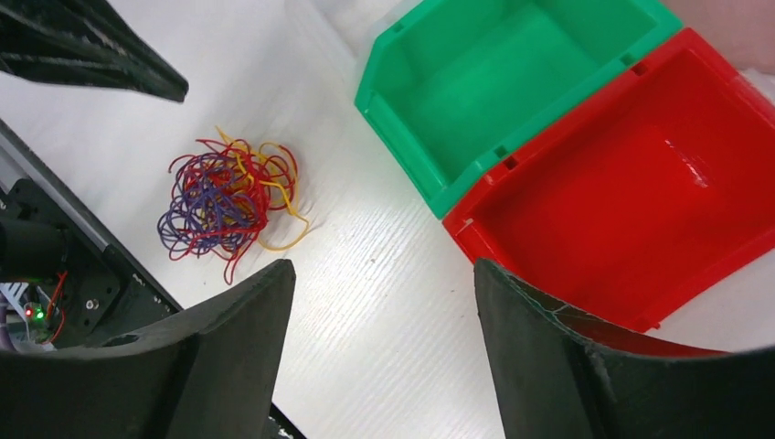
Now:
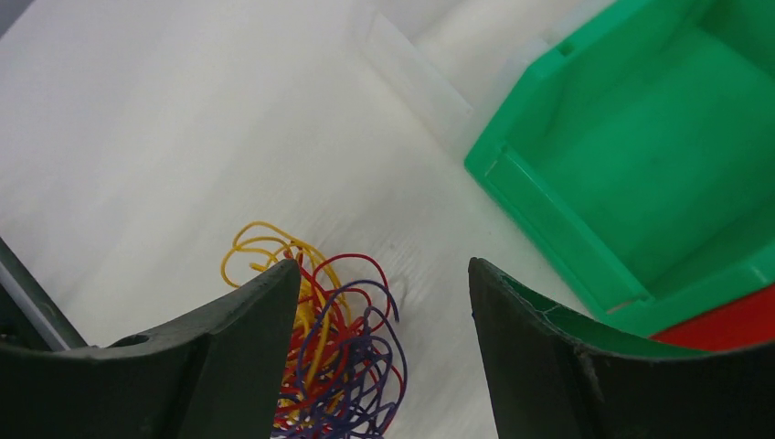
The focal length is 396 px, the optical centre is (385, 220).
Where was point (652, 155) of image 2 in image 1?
[489, 97]
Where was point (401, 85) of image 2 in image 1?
[319, 47]
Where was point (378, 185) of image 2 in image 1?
[308, 121]
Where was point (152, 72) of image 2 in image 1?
[144, 34]
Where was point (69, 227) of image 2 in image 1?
[95, 155]
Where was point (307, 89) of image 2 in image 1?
[259, 48]
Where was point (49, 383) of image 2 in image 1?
on the gripper
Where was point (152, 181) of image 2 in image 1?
[151, 120]
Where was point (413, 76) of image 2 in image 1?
[323, 41]
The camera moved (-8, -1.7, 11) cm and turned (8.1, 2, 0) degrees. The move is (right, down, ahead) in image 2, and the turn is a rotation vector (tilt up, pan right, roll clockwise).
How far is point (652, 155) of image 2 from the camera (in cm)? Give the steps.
Same point in image 1: (489, 97)
Lens distortion: small
Without the rotation = (489, 97) rotated by (-8.1, -2, 0) degrees = (471, 157)
Parallax in x = 471 - 652 = -181 px
Pixels from centre = 471 - 385 = 86 px
Depth = (focal length * move right - pixels from centre * move ahead) / parallax = (396 * (-8) - 86 * 11) / (-181) = (-3168 - 946) / (-181) = -4114 / (-181) = 22.7 cm
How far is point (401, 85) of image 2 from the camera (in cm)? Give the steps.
Same point in image 1: (319, 47)
Lens distortion: small
Without the rotation = (319, 47) rotated by (-8.1, -2, 0) degrees = (308, 109)
Parallax in x = 308 - 401 = -93 px
Pixels from centre = 308 - 385 = -77 px
Depth = (focal length * move right - pixels from centre * move ahead) / parallax = (396 * (-8) - (-77) * 11) / (-93) = (-3168 - (-847)) / (-93) = -2321 / (-93) = 25.0 cm
